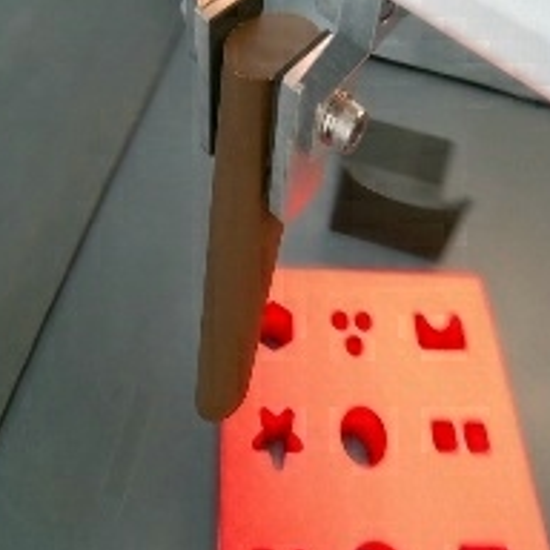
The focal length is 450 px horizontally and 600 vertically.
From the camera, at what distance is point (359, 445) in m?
0.39

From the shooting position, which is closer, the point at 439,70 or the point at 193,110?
the point at 193,110

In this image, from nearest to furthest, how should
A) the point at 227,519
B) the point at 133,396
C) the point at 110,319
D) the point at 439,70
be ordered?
1. the point at 227,519
2. the point at 133,396
3. the point at 110,319
4. the point at 439,70

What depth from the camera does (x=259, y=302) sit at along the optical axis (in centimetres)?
18.1

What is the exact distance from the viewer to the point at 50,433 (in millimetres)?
372

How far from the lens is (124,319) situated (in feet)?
1.39

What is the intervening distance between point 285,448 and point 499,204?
333 mm

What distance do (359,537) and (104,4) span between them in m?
0.49

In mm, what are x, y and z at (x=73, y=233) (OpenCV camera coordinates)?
(-208, -32, 443)

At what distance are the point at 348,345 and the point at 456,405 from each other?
3.50 inches

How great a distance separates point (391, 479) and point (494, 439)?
8.6cm

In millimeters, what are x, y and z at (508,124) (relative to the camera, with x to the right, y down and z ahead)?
(289, -141, 582)

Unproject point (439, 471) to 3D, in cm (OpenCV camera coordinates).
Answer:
(12.0, 10.8, 34.6)

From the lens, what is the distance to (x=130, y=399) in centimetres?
39.2

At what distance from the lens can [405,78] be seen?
603 mm

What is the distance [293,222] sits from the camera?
1.610 feet

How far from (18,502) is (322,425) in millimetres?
248

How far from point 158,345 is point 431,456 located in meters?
0.24

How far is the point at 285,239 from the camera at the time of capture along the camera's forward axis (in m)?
0.48

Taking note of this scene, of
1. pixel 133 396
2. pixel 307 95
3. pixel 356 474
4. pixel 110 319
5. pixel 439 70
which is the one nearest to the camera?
pixel 307 95

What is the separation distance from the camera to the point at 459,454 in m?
0.35

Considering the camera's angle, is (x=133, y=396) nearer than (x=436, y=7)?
No

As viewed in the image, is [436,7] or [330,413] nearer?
[436,7]
